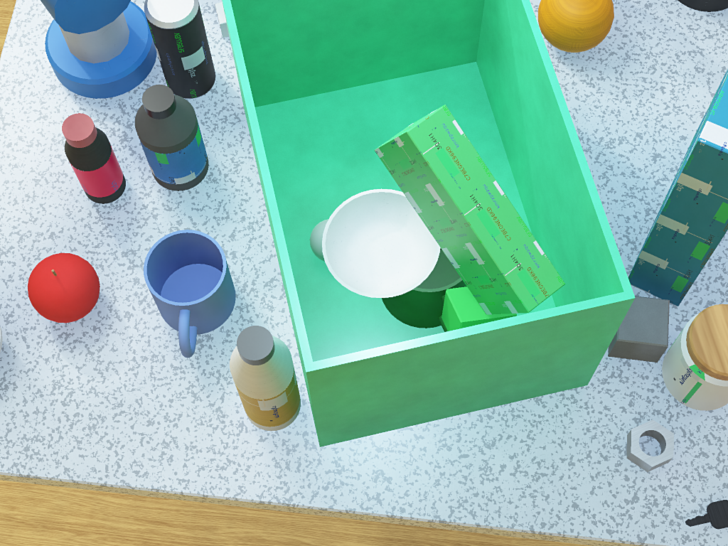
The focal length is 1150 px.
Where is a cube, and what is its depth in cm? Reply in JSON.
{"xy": [643, 331], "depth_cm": 105.8}
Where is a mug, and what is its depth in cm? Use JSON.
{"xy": [189, 279], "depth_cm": 113.1}
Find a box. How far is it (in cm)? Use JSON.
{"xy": [469, 215], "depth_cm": 88.7}
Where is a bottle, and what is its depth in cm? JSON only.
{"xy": [92, 159], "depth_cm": 109.3}
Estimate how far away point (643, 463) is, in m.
1.042
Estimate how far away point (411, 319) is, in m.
1.094
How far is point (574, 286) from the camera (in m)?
1.029
